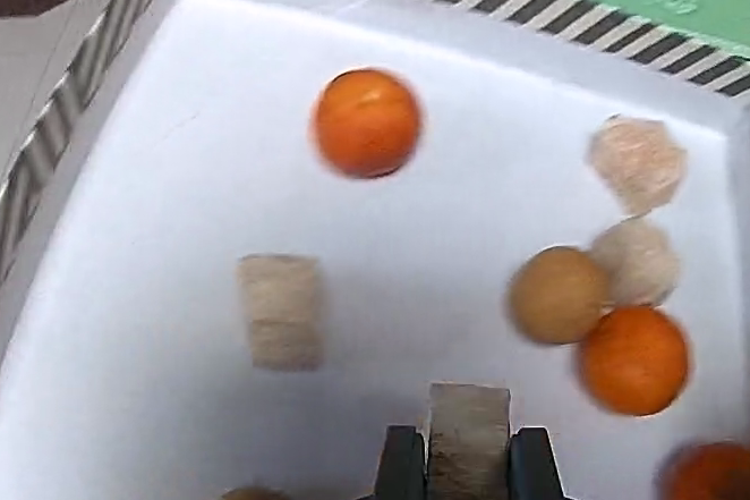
How wide do my fingers need to spread to hold the tan ball located at <555, 294> in inches? No need to be exact. Digits only.
1

Looking at this picture, how long is the pale fuzzy block located at <278, 288> in inches? No need to be exact. Digits only.
1

Between the tan ball located at <555, 294> and the orange located at <637, 355>, how far is it in inches? No need to be exact. Digits only.
1

What is the depth value of the orange located at <637, 355> in inches? No need to be exact. Digits only.
7

How far off is the tan ball located at <555, 294> from whoever took this picture in inches? No need to be exact. Digits only.
7

Does the orange located at <637, 355> fit in 2 inches of space side to side? Write 1 for yes and 0 for no.
1

